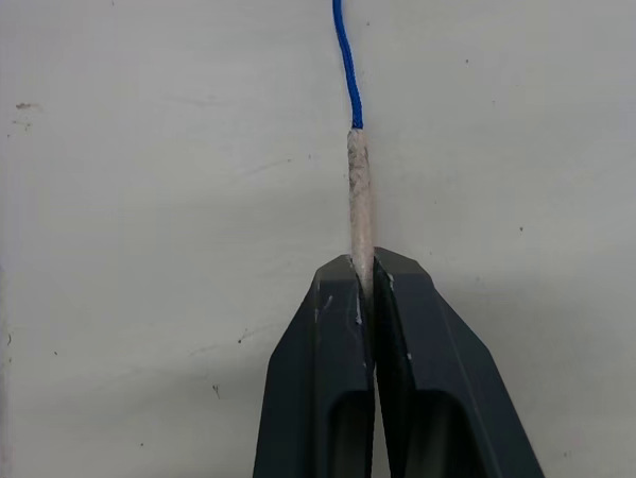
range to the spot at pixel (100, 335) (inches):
4.0
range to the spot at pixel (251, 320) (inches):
3.9
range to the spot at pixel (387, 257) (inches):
3.6
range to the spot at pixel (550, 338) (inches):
3.7
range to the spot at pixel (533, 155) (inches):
4.3
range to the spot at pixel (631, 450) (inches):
3.5
